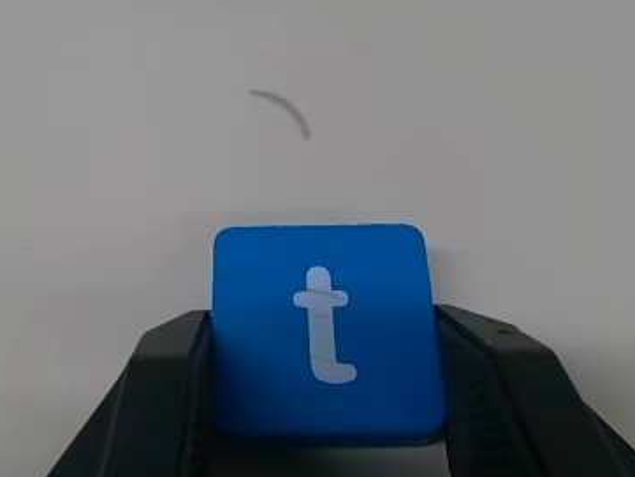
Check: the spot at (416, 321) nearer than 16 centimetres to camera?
Yes.

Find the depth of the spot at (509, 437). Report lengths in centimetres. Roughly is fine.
7

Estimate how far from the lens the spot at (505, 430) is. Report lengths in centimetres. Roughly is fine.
7

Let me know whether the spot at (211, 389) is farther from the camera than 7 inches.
No.

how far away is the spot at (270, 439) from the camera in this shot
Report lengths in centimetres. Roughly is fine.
9

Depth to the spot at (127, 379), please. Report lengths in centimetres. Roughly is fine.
7

